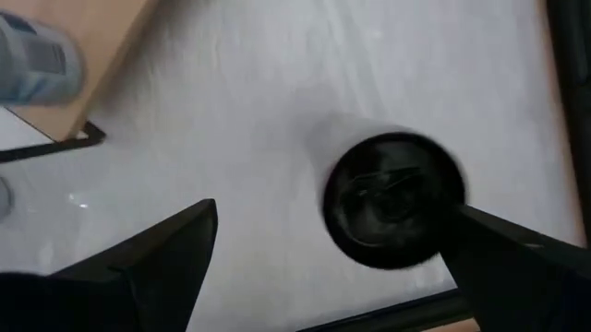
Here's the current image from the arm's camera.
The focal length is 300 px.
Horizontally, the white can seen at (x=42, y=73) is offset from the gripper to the left.
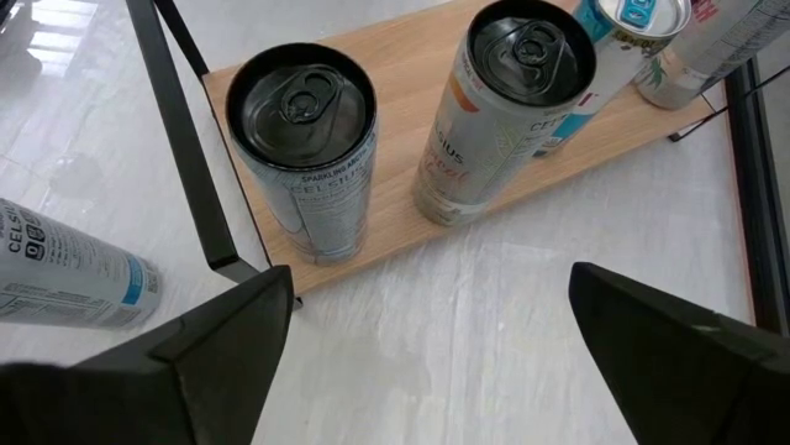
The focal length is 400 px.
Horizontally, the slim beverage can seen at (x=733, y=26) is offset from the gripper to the right.
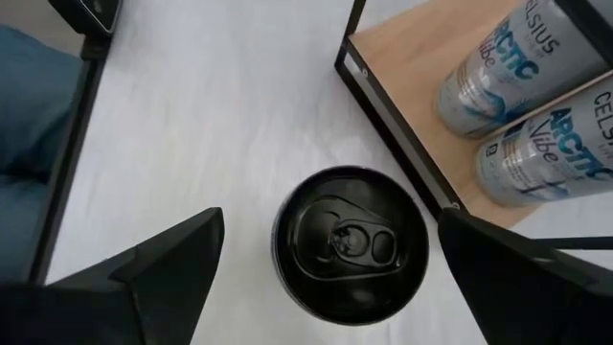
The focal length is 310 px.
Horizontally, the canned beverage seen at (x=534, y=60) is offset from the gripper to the right.
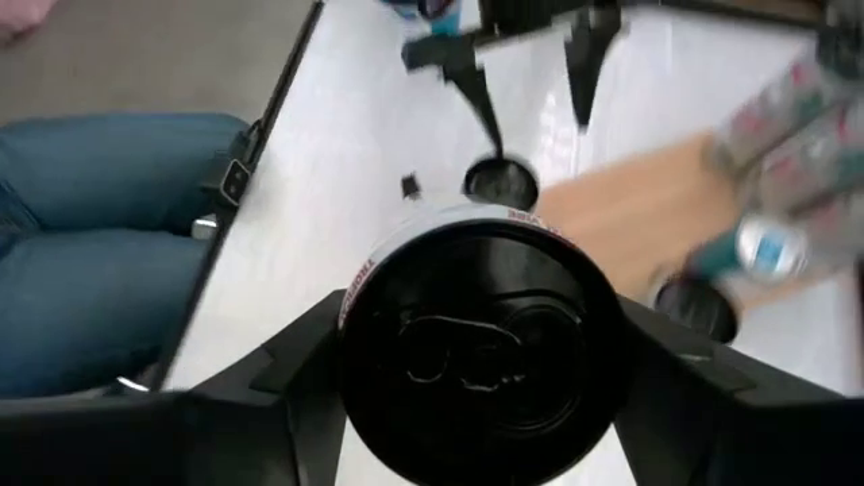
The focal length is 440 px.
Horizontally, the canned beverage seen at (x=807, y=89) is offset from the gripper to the right.
